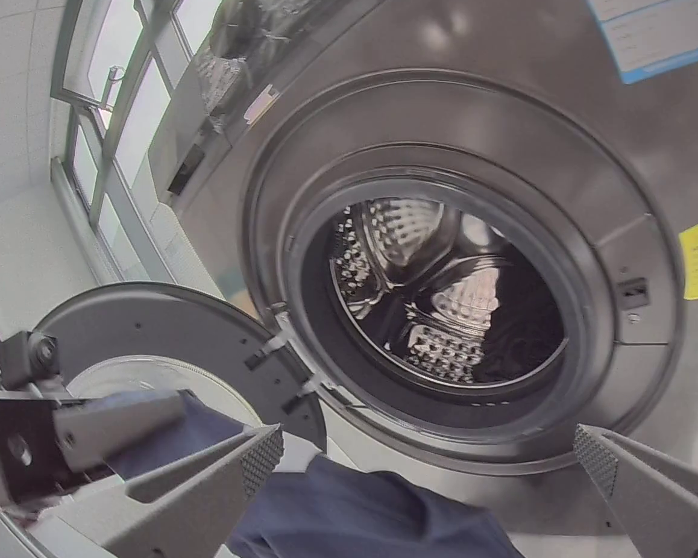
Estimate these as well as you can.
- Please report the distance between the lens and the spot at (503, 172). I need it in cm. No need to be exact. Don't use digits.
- eighteen centimetres
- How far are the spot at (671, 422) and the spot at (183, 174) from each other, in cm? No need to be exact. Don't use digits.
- fifty-nine centimetres
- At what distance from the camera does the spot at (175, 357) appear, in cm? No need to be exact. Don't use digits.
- thirty-six centimetres
